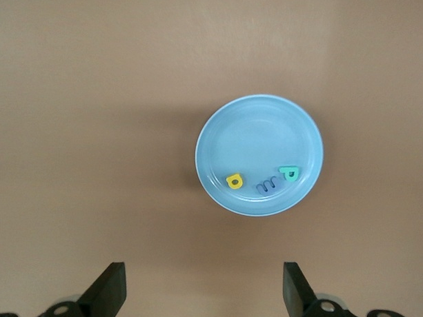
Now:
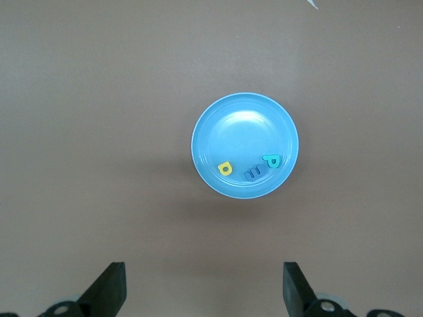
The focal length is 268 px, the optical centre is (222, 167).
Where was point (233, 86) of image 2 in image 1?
[247, 84]
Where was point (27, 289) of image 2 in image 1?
[17, 301]
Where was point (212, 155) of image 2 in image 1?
[220, 165]
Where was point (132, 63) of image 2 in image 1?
[121, 54]
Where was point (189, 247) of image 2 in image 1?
[192, 262]
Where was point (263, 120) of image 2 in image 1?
[281, 125]
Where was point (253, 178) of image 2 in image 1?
[267, 192]
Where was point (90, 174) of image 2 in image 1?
[78, 183]
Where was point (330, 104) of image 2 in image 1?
[363, 108]
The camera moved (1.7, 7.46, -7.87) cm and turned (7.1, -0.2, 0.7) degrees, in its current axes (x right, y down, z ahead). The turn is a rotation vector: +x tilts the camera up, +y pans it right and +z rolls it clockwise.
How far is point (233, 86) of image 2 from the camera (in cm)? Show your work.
Same point in image 1: (247, 84)
Lens distortion: small
With the camera's turn undone = (247, 84) rotated by (-7.1, 0.2, -0.7) degrees = (246, 119)
Shift in y = 119 − 86 = 33 px
Pixels from centre = 119 − 167 = -48 px
Depth = (focal length × move down − pixels from centre × move ahead) / shift = (268 × 7.46 − (-48) × (-7.87)) / 33 = (1999.28 − 377.76) / 33 = 1621.52 / 33 = 49.1 cm
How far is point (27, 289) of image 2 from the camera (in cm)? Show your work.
Same point in image 1: (17, 301)
Lens distortion: small
With the camera's turn undone = (17, 301) rotated by (-7.1, 0.2, -0.7) degrees = (5, 348)
Shift in y = 348 − 289 = 59 px
Pixels from centre = 348 − 167 = 181 px
Depth = (focal length × move down − pixels from centre × move ahead) / shift = (268 × 7.46 − 181 × (-7.87)) / 59 = (1999.28 − (-1424.47)) / 59 = 3423.75 / 59 = 58.0 cm
